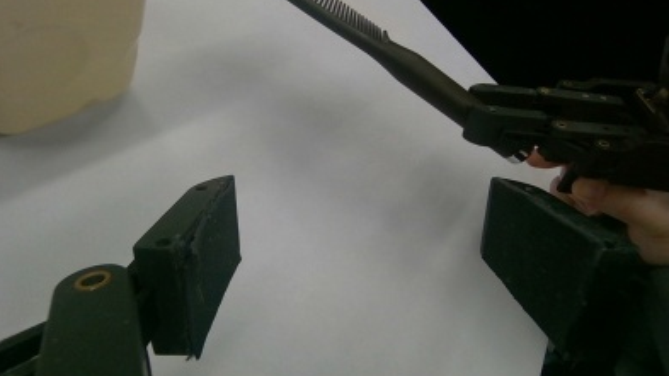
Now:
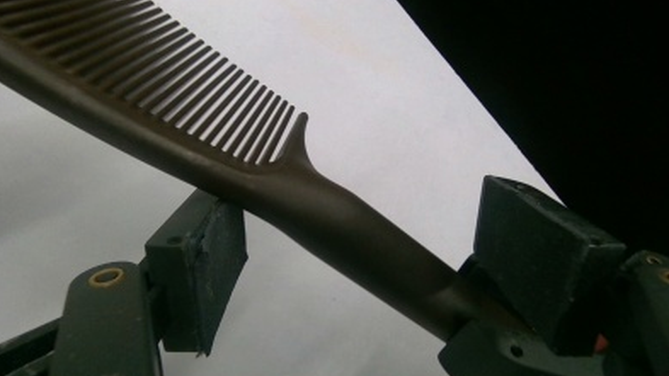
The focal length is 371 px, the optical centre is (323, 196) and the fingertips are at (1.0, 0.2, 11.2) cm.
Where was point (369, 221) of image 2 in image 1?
[424, 65]
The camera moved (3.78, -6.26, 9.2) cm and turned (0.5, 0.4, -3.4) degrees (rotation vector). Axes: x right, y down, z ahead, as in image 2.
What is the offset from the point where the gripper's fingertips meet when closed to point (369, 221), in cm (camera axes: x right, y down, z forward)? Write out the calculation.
Match in image 1: (424, 65)
Lens distortion: small
Corrected for the turn = (424, 65) rotated by (-0.5, -0.4, 3.4) degrees = (428, 75)
Parallax in y = 75 - 221 = -146 px
Pixels from centre = 75 - 196 = -121 px
Depth = (focal length * move down - pixels from centre * move ahead) / parallax = (371 * (-6.26) - (-121) * 9.2) / (-146) = (-2322.46 - (-1113.2)) / (-146) = -1209.26 / (-146) = 8.3 cm
Right of the camera = (x - centre x) * depth / focal length = (369 - 323) * 8.3 / 371 = 1.0 cm
Down from the camera = (y - centre y) * depth / focal length = (221 - 196) * 8.3 / 371 = 0.6 cm
From the fingertips = (right, down, depth) - fingertips = (1.0, 0.6, 8.3) - (1.0, 0.2, 11.2) = (0.0, 0.4, -2.9) cm
Between the fingers? maybe
